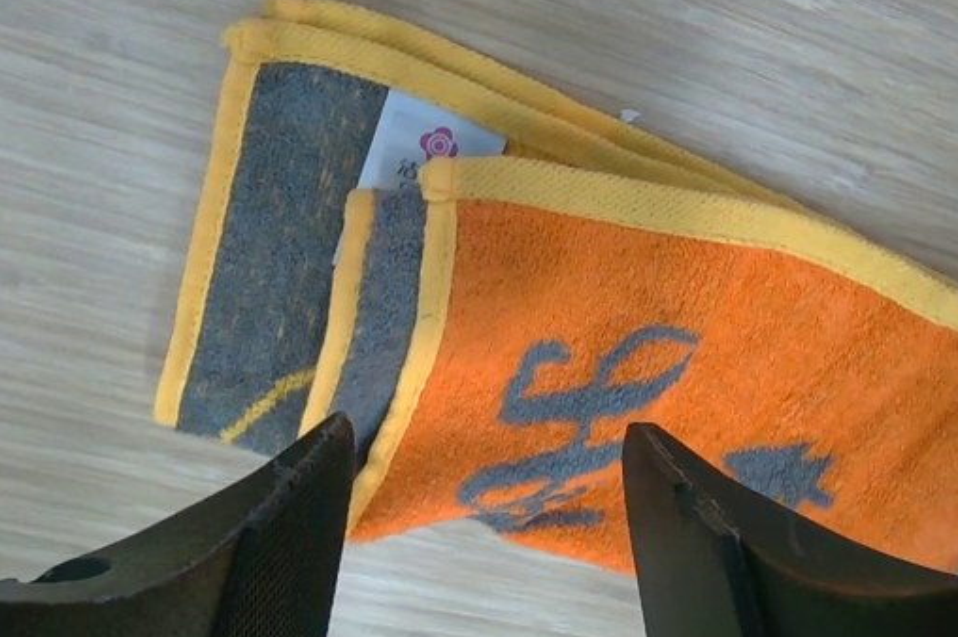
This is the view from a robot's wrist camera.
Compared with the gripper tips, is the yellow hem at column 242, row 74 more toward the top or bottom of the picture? The yellow hem at column 242, row 74 is nearer the top of the picture than the gripper tips.
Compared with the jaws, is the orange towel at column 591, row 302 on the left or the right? Aligning the TCP with the orange towel at column 591, row 302 requires a shift to the right.
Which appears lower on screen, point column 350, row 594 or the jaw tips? In the image, point column 350, row 594 appears lower than the jaw tips.
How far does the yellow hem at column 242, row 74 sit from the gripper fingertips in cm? The yellow hem at column 242, row 74 lies roughly 10.2 centimetres from the fingertips.
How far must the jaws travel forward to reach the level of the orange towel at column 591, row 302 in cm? Depth-wise, along the approach, the orange towel at column 591, row 302 lies in front of the fingers by 4.6 centimetres.
